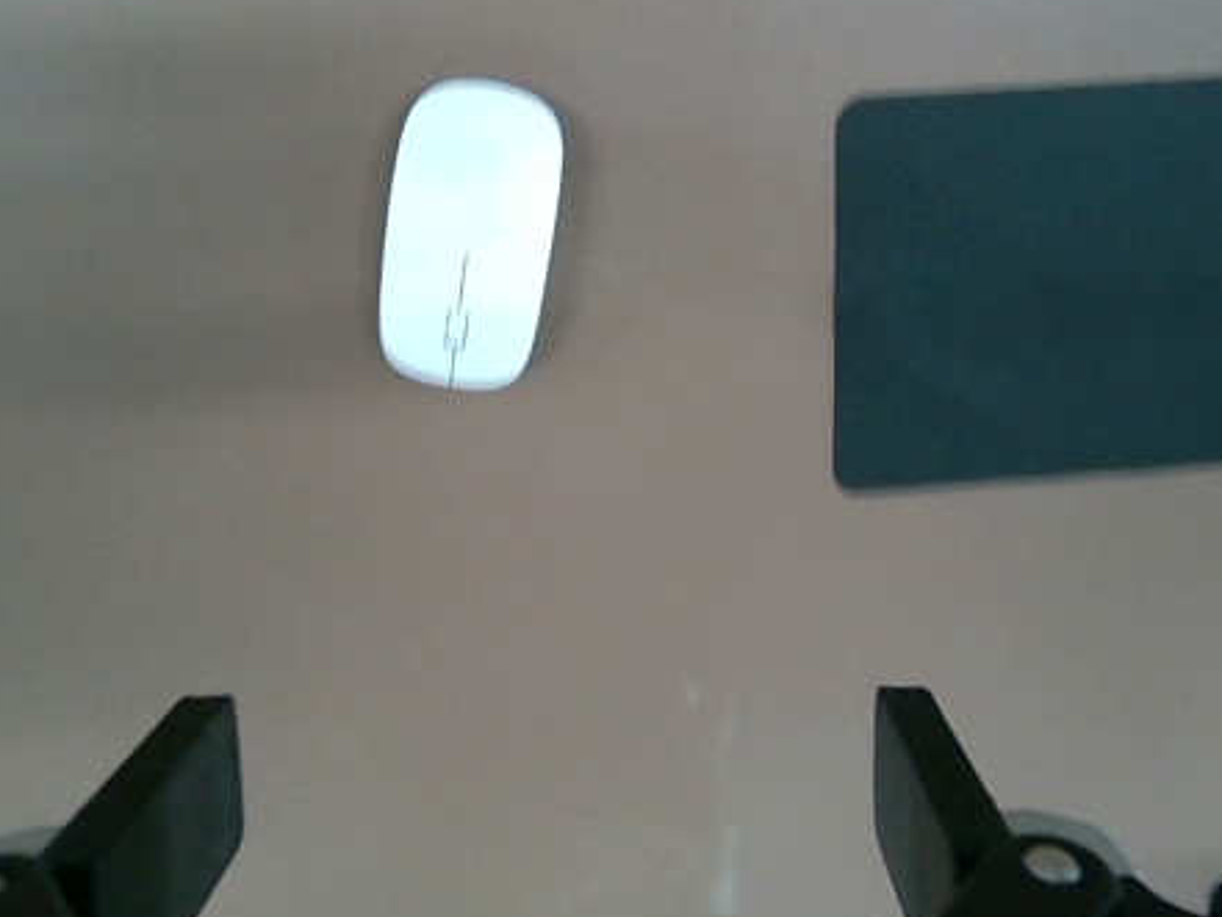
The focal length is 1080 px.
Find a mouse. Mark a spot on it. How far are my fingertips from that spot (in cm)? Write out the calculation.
Where the fingertips would meet: pixel (562, 711), depth ~ 16.4 cm
Mouse: pixel (483, 142), depth ~ 37.3 cm
Forward = object depth - fingertip depth = 37.3 - 16.4 = 20.9 cm
Right of the fingertips ~ -4.0 cm
Down from the fingertips ~ -11.9 cm
Total distance = sqrt(forward**2 + right**2 + down**2) = sqrt(20.9**2 + (-4.0)**2 + (-11.9)**2) = 24.4 cm
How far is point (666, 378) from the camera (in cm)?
41.8
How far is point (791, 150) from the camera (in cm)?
39.0
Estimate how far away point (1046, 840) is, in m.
0.109
